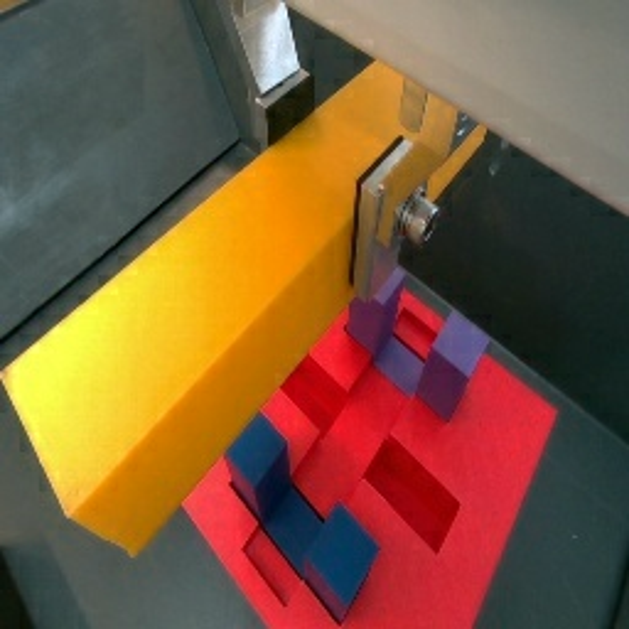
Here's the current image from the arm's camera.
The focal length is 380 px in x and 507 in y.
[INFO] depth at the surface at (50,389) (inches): 3
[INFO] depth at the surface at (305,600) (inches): 10
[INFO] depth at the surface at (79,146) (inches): 17
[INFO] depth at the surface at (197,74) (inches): 20
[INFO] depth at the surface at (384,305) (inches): 11
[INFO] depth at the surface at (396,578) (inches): 10
